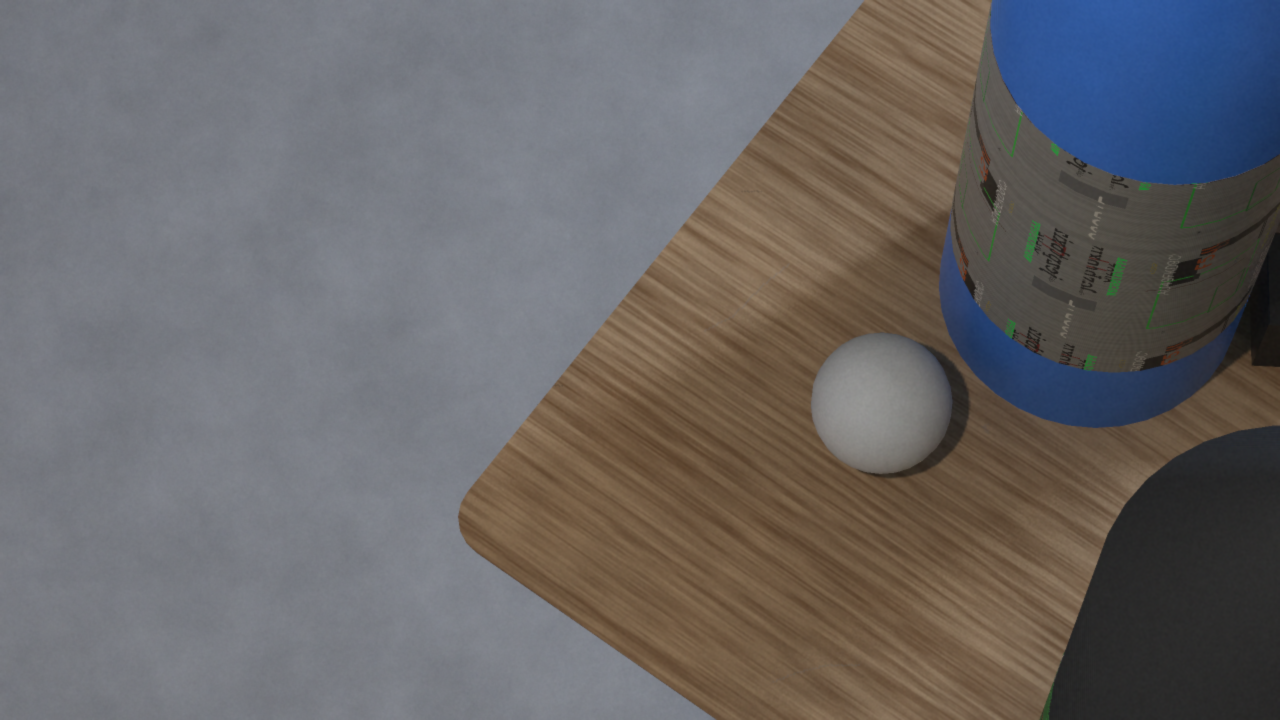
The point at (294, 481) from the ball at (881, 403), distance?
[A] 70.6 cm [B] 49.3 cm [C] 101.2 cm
[C] 101.2 cm
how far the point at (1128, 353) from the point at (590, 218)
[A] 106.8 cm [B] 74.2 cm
[A] 106.8 cm
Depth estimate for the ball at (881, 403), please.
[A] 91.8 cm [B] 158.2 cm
[A] 91.8 cm
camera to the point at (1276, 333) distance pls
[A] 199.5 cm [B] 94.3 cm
[B] 94.3 cm
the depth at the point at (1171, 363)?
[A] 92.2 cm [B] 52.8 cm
[A] 92.2 cm
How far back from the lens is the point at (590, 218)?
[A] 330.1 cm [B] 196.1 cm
[B] 196.1 cm
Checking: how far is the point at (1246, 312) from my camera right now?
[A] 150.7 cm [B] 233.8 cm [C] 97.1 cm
[C] 97.1 cm
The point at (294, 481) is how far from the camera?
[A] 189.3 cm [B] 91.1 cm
[A] 189.3 cm
